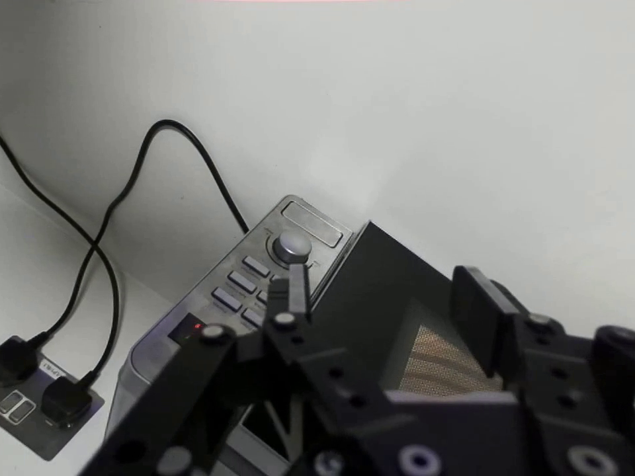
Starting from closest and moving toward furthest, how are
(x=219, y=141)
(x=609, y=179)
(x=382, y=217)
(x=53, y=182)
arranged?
1. (x=609, y=179)
2. (x=382, y=217)
3. (x=219, y=141)
4. (x=53, y=182)

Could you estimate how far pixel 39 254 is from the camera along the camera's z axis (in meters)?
0.635

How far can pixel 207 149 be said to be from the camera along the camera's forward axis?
487mm

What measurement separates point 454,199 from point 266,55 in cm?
21.1

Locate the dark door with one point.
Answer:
[398,331]

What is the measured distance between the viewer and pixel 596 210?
36.7cm

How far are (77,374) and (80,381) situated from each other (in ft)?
0.046

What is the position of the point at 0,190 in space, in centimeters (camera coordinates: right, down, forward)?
(-49.5, -7.4, 68.2)

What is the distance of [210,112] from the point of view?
0.460 meters

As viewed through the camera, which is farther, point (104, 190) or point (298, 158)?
point (104, 190)

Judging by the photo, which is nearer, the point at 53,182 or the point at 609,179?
the point at 609,179

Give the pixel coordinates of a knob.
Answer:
(293, 245)

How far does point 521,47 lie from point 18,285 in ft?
2.116

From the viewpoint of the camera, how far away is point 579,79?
325 millimetres

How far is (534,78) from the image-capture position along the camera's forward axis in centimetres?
33.5

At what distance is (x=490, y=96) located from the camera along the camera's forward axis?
1.156 feet

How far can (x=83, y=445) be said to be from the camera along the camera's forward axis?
51.2cm

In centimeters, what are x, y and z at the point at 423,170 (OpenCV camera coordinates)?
(9.3, -6.0, 40.4)

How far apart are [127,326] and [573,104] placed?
0.577 meters

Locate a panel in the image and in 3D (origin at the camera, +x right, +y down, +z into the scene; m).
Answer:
(235,283), at (-0.063, 0.035, 0.345)
